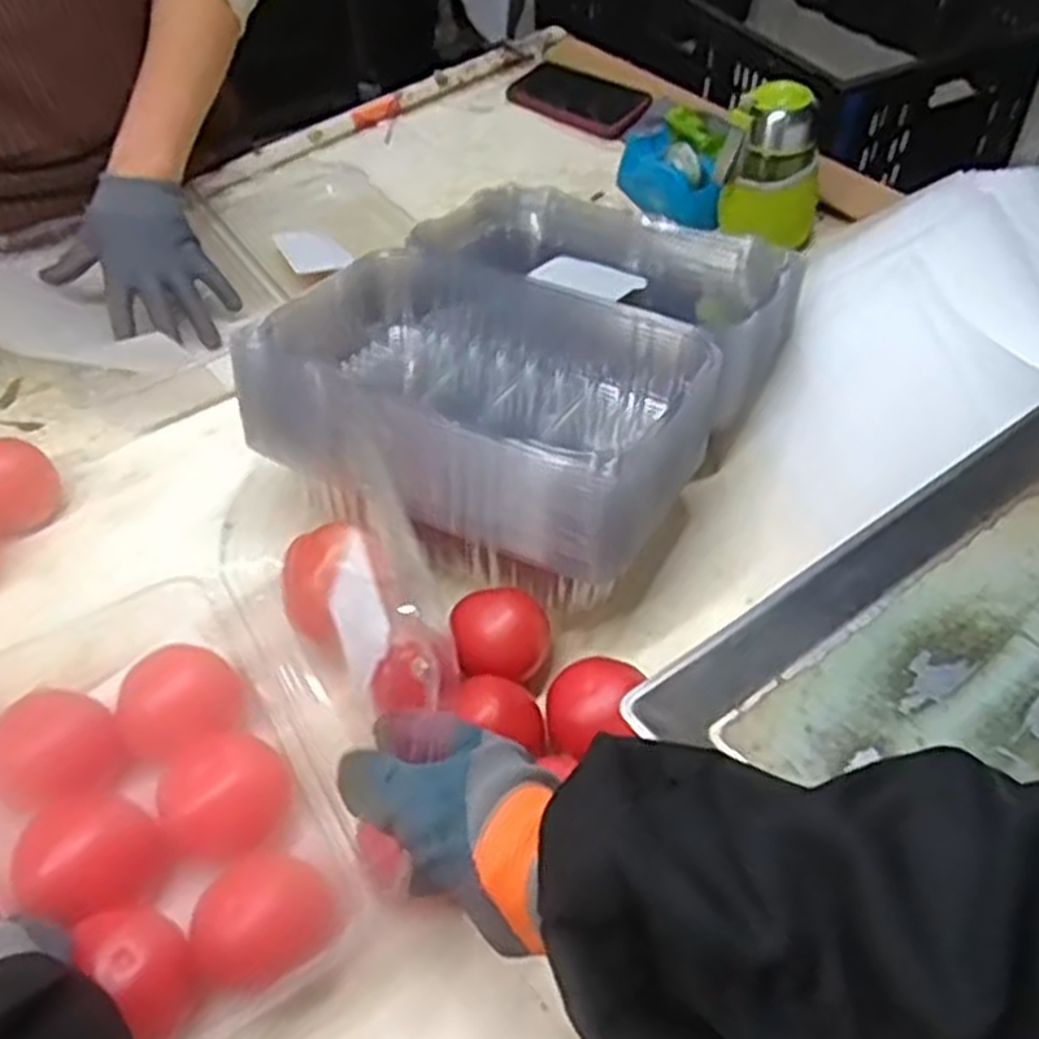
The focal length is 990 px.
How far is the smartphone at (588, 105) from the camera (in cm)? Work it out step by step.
Edges: (516, 80), (638, 121)
Actual span parallel to the image plane ≈ 14.2 cm
Apparent span = √((638 − 516)² + (121 − 80)²) = 129 px
Depth = focal length × actual span / apparent span = 990 × 14.2 / 129 = 109.0 cm
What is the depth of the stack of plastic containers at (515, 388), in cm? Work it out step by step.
Edges: (241, 331), (693, 477)
Actual span parallel to the image plane ≈ 34.5 cm
Apparent span = √((693 − 241)² + (477 − 331)²) = 475 px
Depth = focal length × actual span / apparent span = 990 × 34.5 / 475 = 71.9 cm
